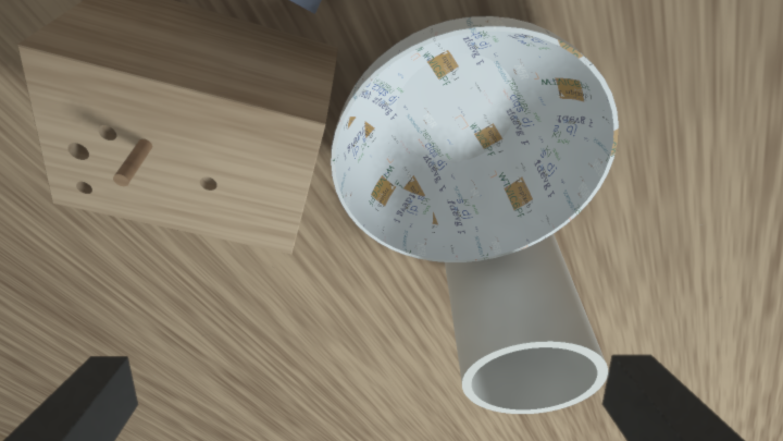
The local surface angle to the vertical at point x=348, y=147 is 24°.
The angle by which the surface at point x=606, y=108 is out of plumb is 5°.
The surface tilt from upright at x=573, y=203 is 4°.
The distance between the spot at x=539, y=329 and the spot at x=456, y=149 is 11 centimetres.
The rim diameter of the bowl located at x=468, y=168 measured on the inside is 12 centimetres.
